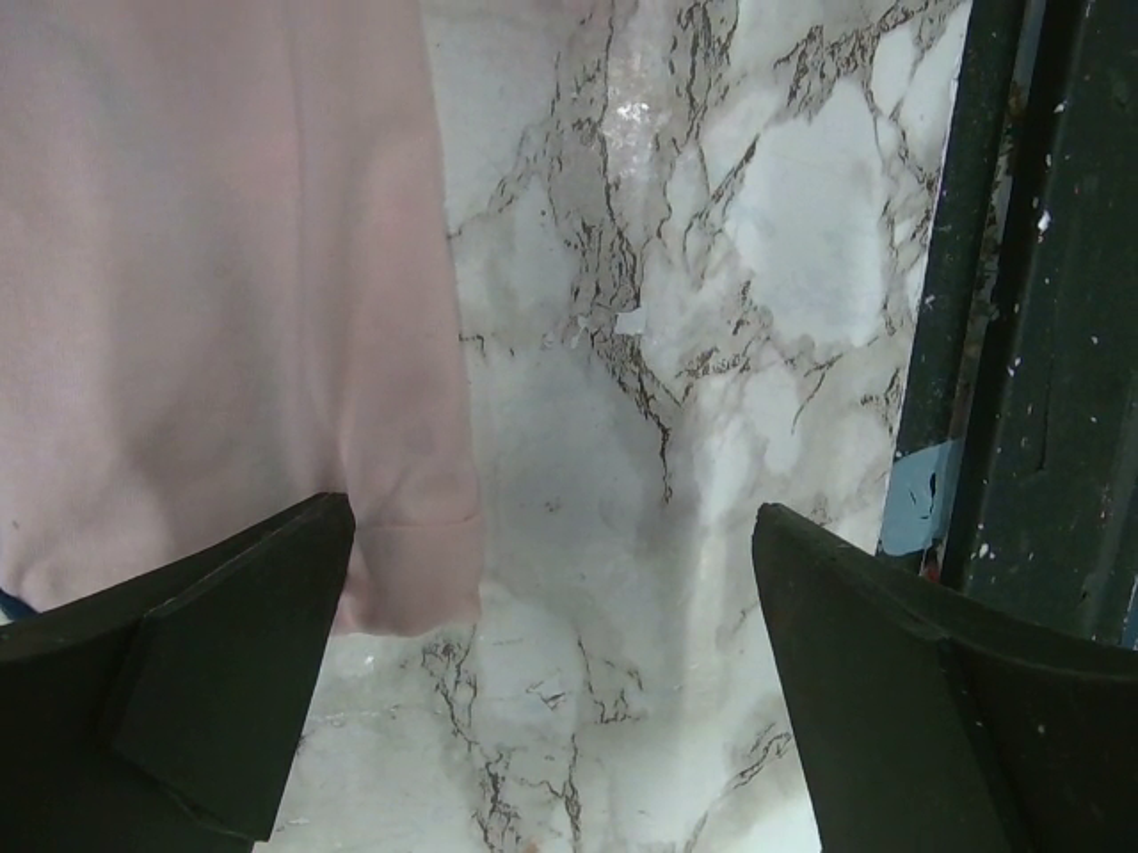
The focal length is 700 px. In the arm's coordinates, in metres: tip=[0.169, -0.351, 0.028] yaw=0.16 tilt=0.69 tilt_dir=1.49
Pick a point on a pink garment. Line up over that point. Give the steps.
Pink garment: at (232, 318)
Where the gripper would land: (535, 503)
Gap right in the image ≈ -0.062 m
Gap up in the image ≈ 0.043 m
Image right, in the arm's axes = (cos(yaw), sin(yaw)) = (cos(0.16), sin(0.16)) = (0.987, 0.159)
Image up, in the arm's axes = (-sin(yaw), cos(yaw)) = (-0.159, 0.987)
Move = gap right * image right + gap up * image up = -0.062 * (0.987, 0.159) + 0.043 * (-0.159, 0.987) = (-0.068, 0.033) m
New position = tip + move = (0.169, -0.351) + (-0.068, 0.033) = (0.101, -0.318) m
Distance to move = sqrt((-0.068)^2 + 0.033^2) = 0.076 m
Already lined up (within 0.02 m)? 0.076 >= 0.02, so no
